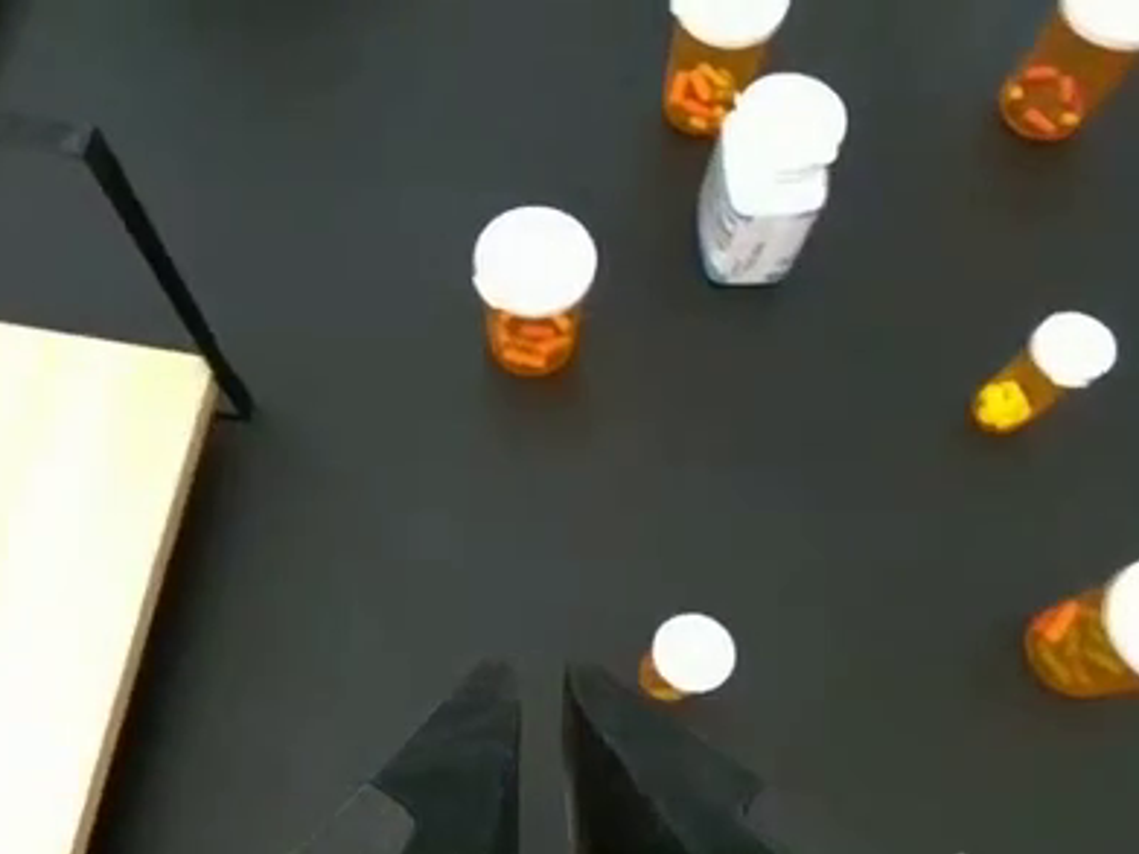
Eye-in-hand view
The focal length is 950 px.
Question: Measured side to side, is the white bottle larger than 5 in?
Answer: No.

Question: Sanity check: how long is the white bottle really? Measure in inches.
Answer: ~3.4 in.

